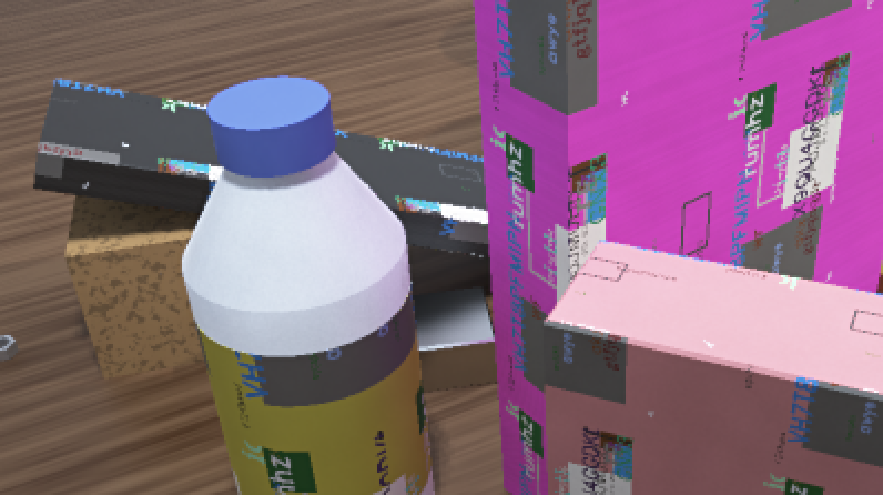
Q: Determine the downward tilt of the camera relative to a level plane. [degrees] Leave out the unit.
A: 32
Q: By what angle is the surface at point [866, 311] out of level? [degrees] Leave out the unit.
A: 0
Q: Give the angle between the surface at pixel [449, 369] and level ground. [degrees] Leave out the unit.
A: 90
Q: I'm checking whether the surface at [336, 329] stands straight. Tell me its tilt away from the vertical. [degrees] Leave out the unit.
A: 0
